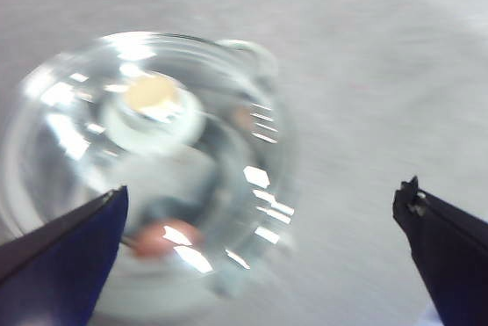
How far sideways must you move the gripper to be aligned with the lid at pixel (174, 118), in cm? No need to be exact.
Left 7 cm
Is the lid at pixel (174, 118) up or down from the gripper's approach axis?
Down
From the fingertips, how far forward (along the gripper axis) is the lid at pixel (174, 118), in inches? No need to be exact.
7 in
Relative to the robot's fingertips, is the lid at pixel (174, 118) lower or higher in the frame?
Higher
